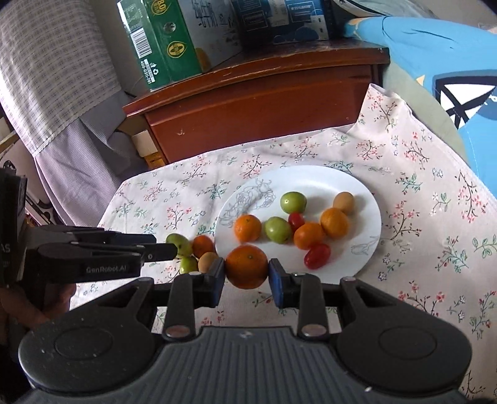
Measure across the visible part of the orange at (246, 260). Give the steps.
Actual span ≈ 2.8 cm
Endpoints: (246, 245), (246, 289)
Span in the image = 289 - 245 = 44 px
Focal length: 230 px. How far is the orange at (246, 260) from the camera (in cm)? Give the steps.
Distance = focal length × actual span / span in the image = 230 × 2.8 / 44 = 14.6 cm
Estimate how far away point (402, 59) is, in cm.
22.5
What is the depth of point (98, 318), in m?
0.054
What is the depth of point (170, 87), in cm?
34.6
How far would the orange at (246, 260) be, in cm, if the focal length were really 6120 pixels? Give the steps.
Distance = focal length × actual span / span in the image = 6120 × 2.8 / 44 = 389.5 cm
